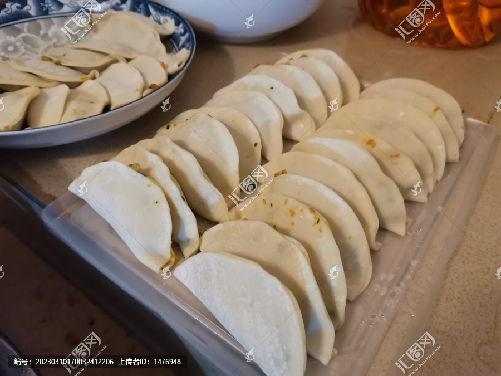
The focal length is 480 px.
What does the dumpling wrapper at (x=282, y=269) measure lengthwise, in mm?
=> Somewhere around 85 millimeters.
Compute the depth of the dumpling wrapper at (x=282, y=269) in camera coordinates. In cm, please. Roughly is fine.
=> I'd say 25 centimeters.
